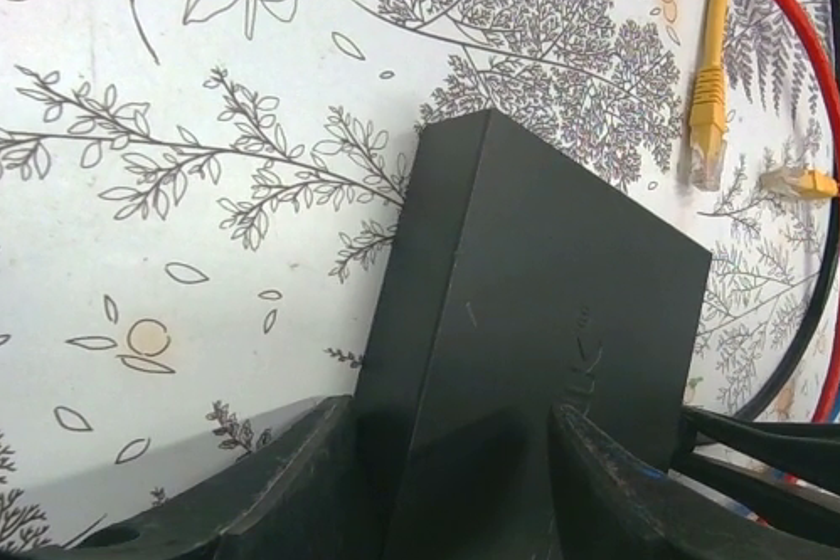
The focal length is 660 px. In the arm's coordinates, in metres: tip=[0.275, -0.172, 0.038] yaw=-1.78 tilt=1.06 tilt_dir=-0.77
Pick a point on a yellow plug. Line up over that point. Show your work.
Yellow plug: pixel (709, 95)
Where the gripper would land: (452, 417)
Error right in the picture ≈ 0.129 m
Error up in the picture ≈ 0.102 m
Picture right, in the arm's axes = (cos(yaw), sin(yaw)) = (cos(-1.78), sin(-1.78)) = (-0.208, -0.978)
Picture up, in the arm's axes = (-sin(yaw), cos(yaw)) = (0.978, -0.208)
Move = error right * picture right + error up * picture up = 0.129 * (-0.208, -0.978) + 0.102 * (0.978, -0.208) = (0.073, -0.147) m
Target = tip + move = (0.275, -0.172) + (0.073, -0.147) = (0.348, -0.319) m
Distance to move = sqrt(0.073^2 + (-0.147)^2) = 0.164 m
Lined up before the move (within 0.02 m)? 0.164 >= 0.02, so no
